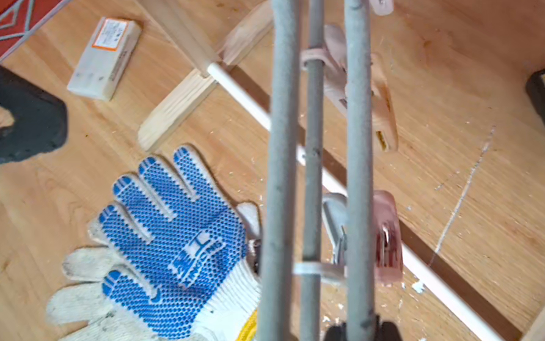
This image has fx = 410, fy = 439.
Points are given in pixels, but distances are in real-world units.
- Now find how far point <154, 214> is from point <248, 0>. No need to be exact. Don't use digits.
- Twenty-six centimetres
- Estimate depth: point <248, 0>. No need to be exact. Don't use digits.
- Fifty-three centimetres
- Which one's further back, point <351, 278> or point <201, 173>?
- Point <201, 173>
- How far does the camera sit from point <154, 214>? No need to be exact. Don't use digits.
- Forty-seven centimetres
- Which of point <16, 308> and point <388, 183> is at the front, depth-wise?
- Point <388, 183>
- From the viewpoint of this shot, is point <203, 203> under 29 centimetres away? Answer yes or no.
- No
